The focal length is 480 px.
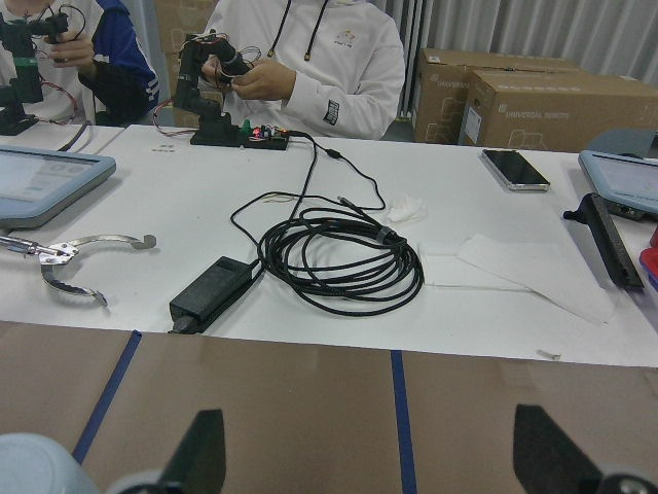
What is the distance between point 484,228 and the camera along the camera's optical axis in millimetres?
765

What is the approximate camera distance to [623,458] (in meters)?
0.360

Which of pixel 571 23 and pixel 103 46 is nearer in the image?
pixel 103 46

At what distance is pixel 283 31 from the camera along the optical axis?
122.1 centimetres

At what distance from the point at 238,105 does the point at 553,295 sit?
90.5cm

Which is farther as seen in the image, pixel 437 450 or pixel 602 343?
pixel 602 343

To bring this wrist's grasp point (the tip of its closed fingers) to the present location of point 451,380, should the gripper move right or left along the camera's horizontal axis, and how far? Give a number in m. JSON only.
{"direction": "right", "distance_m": 0.093}

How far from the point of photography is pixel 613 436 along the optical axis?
375 mm

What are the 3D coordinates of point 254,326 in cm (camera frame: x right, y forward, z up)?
(-9.1, 56.4, -9.4)

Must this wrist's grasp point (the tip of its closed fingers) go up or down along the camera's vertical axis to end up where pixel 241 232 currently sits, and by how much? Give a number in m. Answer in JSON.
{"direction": "up", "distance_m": 0.080}

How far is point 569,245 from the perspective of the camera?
0.735m

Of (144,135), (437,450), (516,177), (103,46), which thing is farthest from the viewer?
(103,46)

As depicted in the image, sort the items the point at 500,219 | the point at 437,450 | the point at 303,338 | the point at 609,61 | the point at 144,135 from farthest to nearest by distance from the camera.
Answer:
the point at 609,61 → the point at 144,135 → the point at 500,219 → the point at 303,338 → the point at 437,450

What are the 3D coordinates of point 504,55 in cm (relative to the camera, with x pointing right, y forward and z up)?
(106.8, 294.6, 118.4)

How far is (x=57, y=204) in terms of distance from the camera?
0.708 metres

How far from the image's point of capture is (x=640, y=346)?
1.859 feet

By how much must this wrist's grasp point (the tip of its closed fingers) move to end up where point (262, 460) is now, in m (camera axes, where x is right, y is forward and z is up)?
(-0.061, 0.186, -0.097)

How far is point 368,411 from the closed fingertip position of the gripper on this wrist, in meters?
0.237

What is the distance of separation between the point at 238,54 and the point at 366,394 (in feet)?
2.877

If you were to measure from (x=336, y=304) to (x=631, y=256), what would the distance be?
0.461 metres

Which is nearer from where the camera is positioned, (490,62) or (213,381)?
(213,381)

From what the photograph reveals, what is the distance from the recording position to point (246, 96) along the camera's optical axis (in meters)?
1.125

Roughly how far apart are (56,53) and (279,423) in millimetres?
1053

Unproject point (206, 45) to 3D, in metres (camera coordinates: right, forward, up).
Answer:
(-0.248, 0.949, 0.399)

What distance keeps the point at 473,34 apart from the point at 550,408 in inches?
119.60

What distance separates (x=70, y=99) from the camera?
45.67 inches

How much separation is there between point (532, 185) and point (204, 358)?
2.275ft
